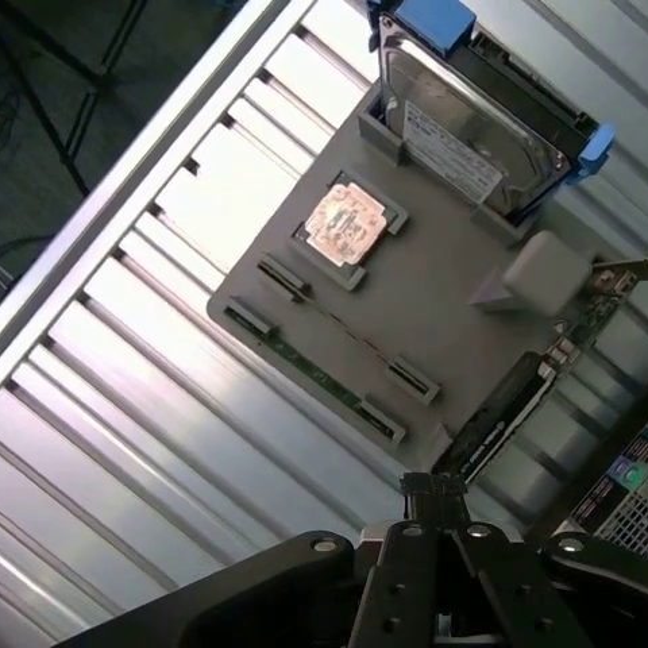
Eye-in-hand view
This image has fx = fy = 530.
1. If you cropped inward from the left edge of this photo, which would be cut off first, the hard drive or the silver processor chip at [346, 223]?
the silver processor chip
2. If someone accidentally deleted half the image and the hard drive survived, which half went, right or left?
left
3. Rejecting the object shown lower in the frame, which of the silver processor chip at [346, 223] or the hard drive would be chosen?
the hard drive
